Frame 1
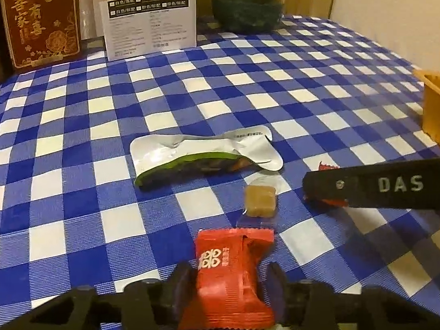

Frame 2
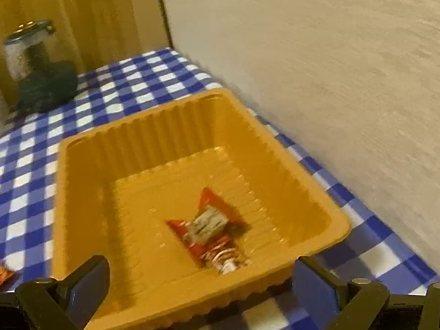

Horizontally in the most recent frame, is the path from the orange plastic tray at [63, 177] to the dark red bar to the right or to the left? Right.
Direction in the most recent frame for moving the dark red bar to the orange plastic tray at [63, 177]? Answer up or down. Up.
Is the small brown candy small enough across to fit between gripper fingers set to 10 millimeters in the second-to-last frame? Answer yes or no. No.
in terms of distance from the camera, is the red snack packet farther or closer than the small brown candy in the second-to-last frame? Closer.
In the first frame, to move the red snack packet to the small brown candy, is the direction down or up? Up.
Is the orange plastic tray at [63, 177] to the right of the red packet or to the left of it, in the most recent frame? Left.
